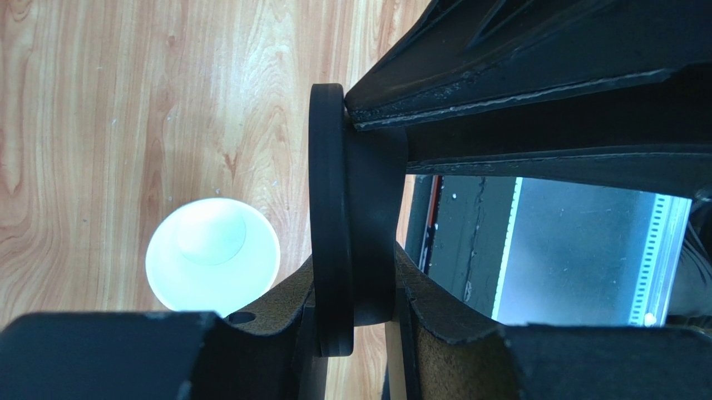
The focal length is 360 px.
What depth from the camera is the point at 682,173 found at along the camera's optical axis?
7.0cm

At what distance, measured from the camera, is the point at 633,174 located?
0.250 ft

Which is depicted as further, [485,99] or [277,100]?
[277,100]

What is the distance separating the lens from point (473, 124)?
98 millimetres

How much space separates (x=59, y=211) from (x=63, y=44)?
0.129 m

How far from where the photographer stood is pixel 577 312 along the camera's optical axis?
585 millimetres

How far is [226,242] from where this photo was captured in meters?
0.343

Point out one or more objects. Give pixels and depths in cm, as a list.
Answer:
- black lid (333, 216): 8.1 cm

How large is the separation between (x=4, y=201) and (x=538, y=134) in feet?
1.192

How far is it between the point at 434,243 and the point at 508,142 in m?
0.367

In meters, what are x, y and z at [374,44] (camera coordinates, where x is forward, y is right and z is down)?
(0.377, 0.014, -0.167)

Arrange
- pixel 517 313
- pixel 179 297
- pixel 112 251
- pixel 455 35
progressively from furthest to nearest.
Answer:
pixel 517 313 → pixel 112 251 → pixel 179 297 → pixel 455 35

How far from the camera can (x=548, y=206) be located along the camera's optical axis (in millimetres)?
518

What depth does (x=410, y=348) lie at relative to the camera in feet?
0.243

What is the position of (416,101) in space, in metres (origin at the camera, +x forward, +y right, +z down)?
(0.084, 0.013, -0.024)

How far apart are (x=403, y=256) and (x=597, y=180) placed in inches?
2.31

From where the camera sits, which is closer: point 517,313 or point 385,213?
point 385,213

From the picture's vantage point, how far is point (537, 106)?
8.8cm
